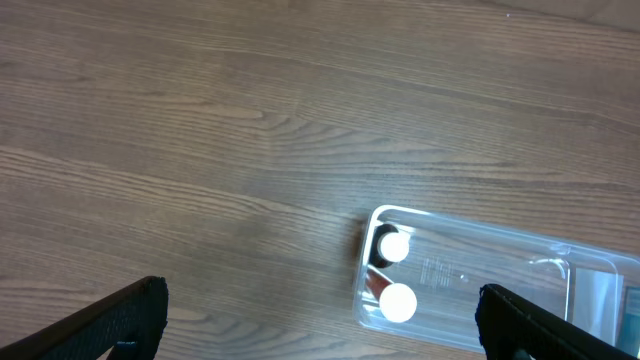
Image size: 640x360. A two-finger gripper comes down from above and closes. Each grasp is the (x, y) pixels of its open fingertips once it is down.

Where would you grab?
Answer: [[354, 240], [418, 251]]

